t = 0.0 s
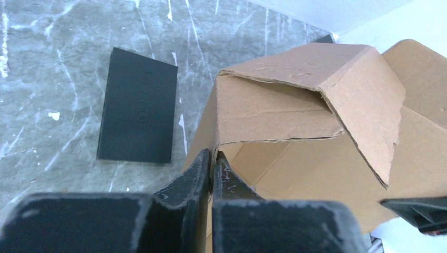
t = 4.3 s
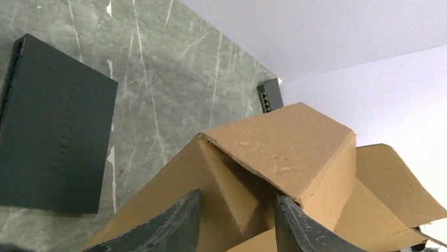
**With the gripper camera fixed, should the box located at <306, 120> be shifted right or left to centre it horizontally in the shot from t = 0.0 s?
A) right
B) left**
B)

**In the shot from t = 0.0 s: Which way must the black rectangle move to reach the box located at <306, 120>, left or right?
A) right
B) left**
A)

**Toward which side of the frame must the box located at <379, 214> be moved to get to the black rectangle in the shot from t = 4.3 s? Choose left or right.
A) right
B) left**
B)

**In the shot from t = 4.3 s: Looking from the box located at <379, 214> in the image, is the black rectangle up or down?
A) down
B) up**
B)

